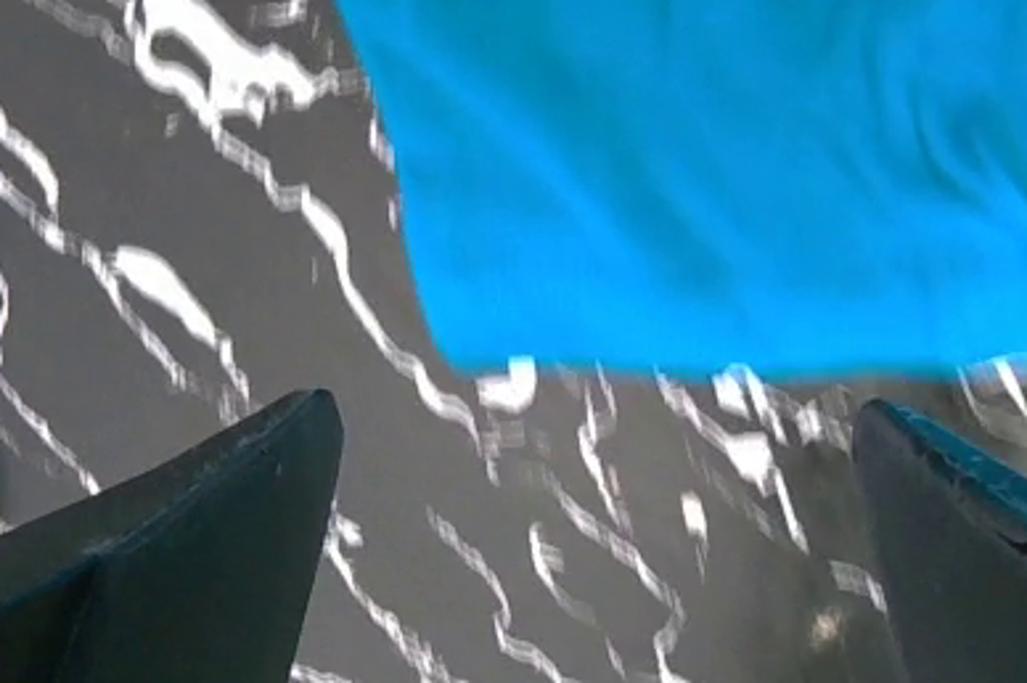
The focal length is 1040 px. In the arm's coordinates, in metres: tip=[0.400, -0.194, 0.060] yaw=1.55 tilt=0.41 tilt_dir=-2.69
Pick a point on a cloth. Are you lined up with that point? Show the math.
Cloth: at (832, 6)
Where the gripper would land: (648, 275)
Gap right in the picture ≈ 0.028 m
Gap up in the picture ≈ 0.051 m
Picture right, in the arm's axes = (cos(yaw), sin(yaw)) = (cos(1.55), sin(1.55)) = (0.021, 1.000)
Picture up, in the arm's axes = (-sin(yaw), cos(yaw)) = (-1.000, 0.021)
Move = gap right × picture right + gap up × picture up = 0.028 × (0.021, 1.000) + 0.051 × (-1.000, 0.021) = (-0.050, 0.029) m
Goal = tip + move = (0.400, -0.194) + (-0.050, 0.029) = (0.350, -0.165) m
Length of the move = √((-0.050)² + 0.029²) = 0.058 m
Lined up (within 0.02 m)? 0.058 ≥ 0.02, so no
